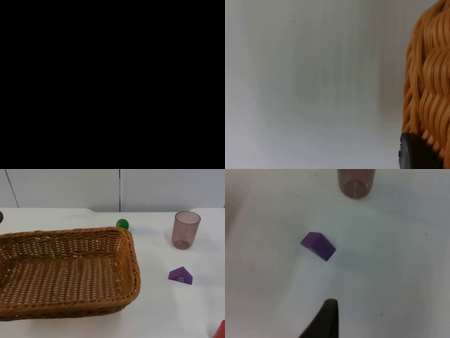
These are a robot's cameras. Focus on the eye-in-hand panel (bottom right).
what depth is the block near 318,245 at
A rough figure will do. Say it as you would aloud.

Fifteen inches

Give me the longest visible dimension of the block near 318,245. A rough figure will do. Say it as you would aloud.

Two inches

